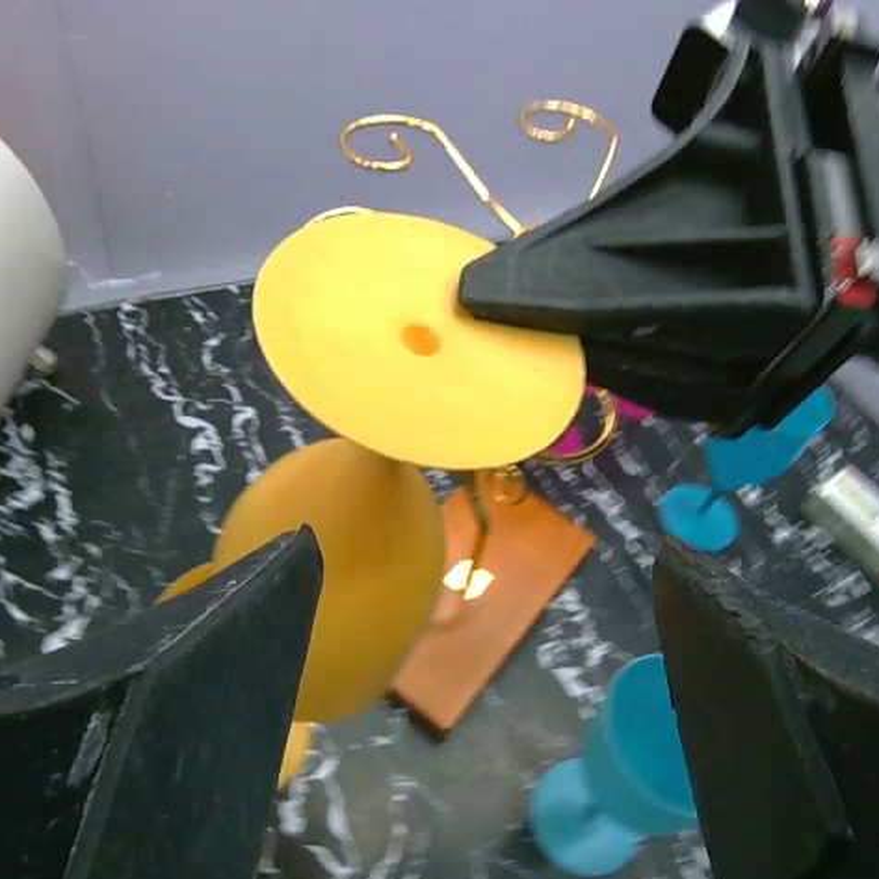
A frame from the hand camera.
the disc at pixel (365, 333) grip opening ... 0.07 metres
